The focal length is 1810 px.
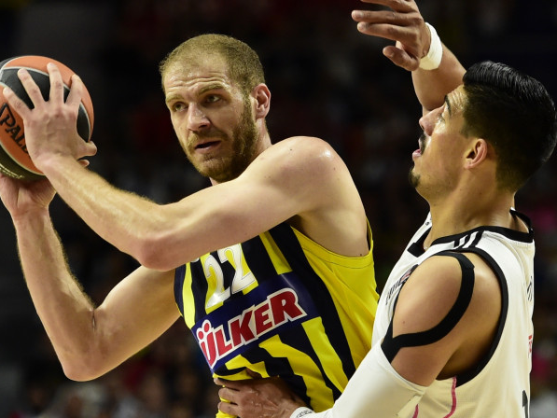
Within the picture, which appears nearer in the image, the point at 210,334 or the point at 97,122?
the point at 210,334

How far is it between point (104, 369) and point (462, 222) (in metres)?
2.46

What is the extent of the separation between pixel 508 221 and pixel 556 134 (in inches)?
13.3

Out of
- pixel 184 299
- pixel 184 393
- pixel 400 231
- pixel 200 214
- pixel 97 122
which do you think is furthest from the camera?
pixel 97 122

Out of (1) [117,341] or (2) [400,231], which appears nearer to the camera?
(1) [117,341]

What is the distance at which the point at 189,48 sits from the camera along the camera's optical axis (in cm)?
747

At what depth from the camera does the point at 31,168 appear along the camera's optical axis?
7.16m

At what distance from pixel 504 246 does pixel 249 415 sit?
4.12ft

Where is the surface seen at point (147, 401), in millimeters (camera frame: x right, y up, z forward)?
(-1220, -1799, 16886)

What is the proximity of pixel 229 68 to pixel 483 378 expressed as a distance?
2.27 metres

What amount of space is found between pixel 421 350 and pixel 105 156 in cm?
1778

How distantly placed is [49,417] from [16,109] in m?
10.3

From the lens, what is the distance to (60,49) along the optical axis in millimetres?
28221

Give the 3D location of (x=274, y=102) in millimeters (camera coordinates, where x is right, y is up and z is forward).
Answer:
(-49, 1389, 23535)

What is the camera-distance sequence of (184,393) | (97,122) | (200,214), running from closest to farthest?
(200,214) < (184,393) < (97,122)

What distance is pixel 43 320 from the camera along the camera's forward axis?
7861mm

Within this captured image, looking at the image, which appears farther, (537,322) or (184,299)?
(537,322)

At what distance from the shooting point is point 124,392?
1713 cm

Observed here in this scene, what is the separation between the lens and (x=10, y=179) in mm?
7620

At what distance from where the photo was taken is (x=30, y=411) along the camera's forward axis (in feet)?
54.8

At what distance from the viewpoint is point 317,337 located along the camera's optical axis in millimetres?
6864

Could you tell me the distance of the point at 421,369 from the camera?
5.46 meters

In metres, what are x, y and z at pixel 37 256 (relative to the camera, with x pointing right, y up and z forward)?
(-1.04, -0.20, 7.77)
